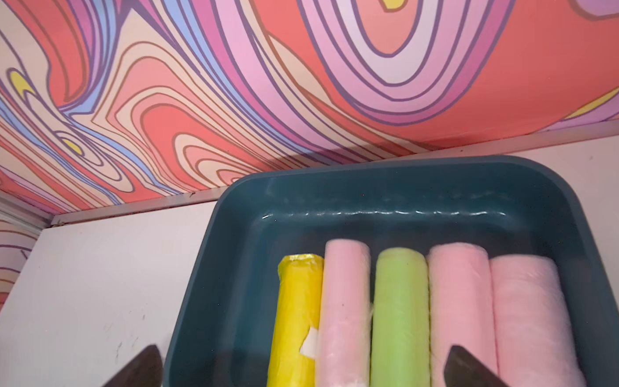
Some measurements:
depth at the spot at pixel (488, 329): 0.25m
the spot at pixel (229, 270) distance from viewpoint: 0.38m
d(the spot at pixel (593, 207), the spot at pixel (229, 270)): 0.40m
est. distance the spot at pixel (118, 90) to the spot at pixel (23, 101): 0.14m
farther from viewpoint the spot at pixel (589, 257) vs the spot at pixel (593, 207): the spot at pixel (593, 207)
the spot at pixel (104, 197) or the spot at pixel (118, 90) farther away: the spot at pixel (104, 197)
